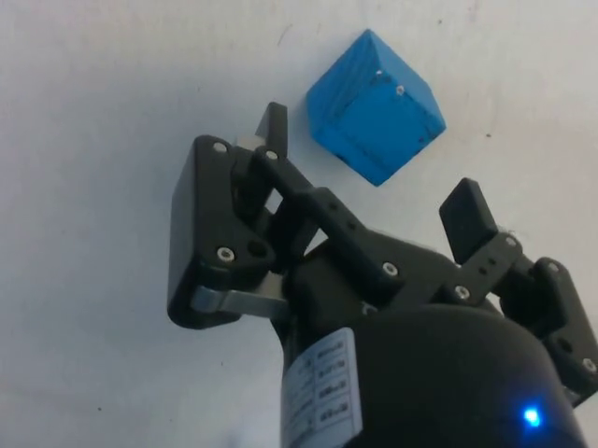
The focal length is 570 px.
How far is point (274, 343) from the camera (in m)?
0.47
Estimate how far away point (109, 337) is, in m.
0.46
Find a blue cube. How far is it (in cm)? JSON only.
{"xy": [375, 114], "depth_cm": 27.4}
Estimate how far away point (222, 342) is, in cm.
46.4
